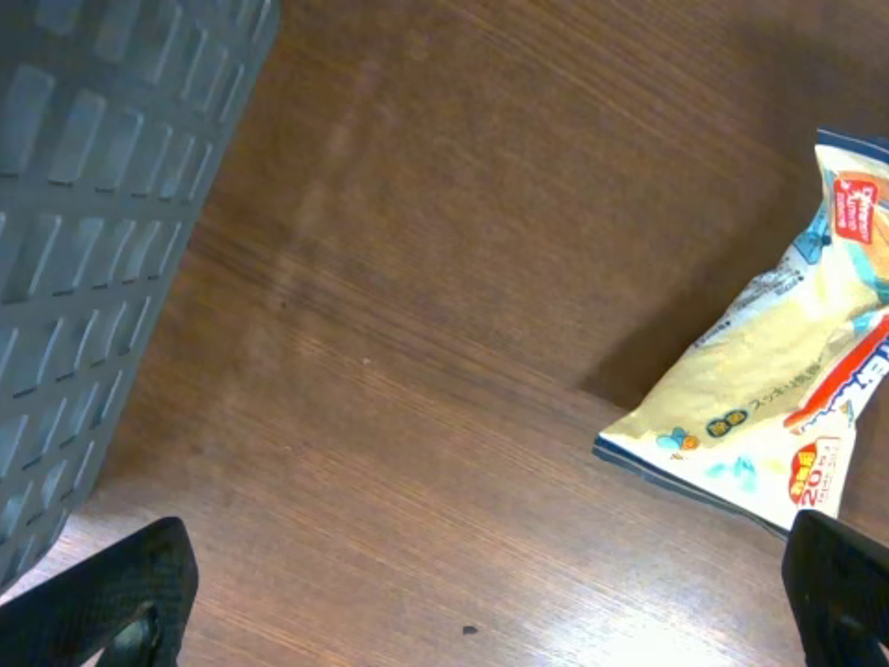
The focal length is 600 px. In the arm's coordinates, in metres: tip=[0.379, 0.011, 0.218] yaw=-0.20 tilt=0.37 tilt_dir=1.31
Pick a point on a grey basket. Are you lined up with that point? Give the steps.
Grey basket: at (75, 95)
Going straight down, the gripper lands at: (481, 361)
Gap right in the image ≈ -0.109 m
Gap up in the image ≈ 0.090 m
Image right, in the arm's axes = (cos(yaw), sin(yaw)) = (cos(-0.20), sin(-0.20)) = (0.980, -0.199)
Image up, in the arm's axes = (-sin(yaw), cos(yaw)) = (0.199, 0.980)
Move = gap right × image right + gap up × image up = -0.109 × (0.980, -0.199) + 0.090 × (0.199, 0.980) = (-0.089, 0.110) m
Target = tip + move = (0.379, 0.011) + (-0.089, 0.110) = (0.290, 0.121) m
Length of the move = √((-0.089)² + 0.110²) = 0.141 m
Lined up (within 0.02 m)? 0.141 ≥ 0.02, so no
